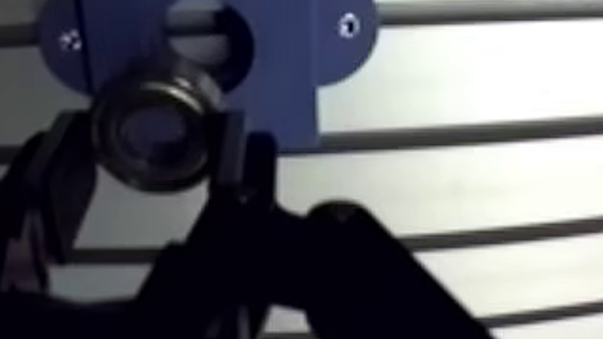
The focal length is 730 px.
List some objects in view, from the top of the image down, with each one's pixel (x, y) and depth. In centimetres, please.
metal screw: [347, 25]; 24.8 cm
metal ring: [148, 125]; 17.6 cm

